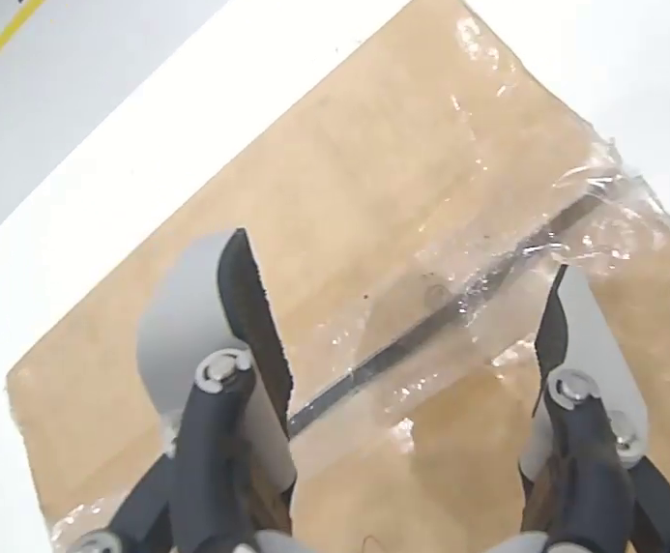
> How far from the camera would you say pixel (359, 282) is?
The depth is 182 mm.
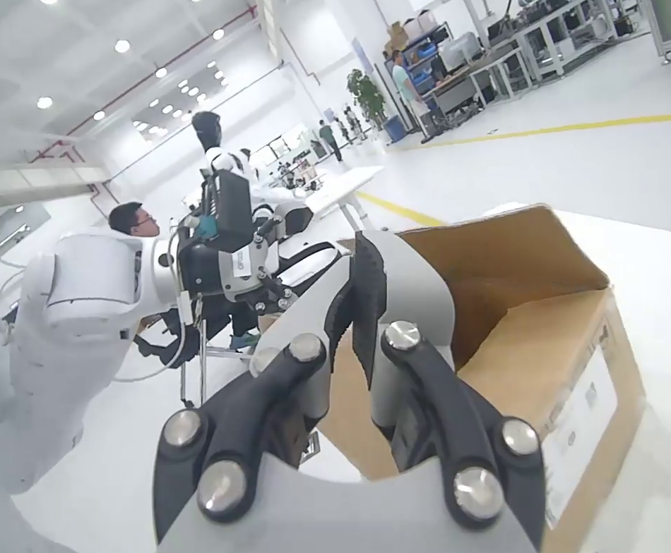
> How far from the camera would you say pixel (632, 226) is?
The depth is 524 mm.
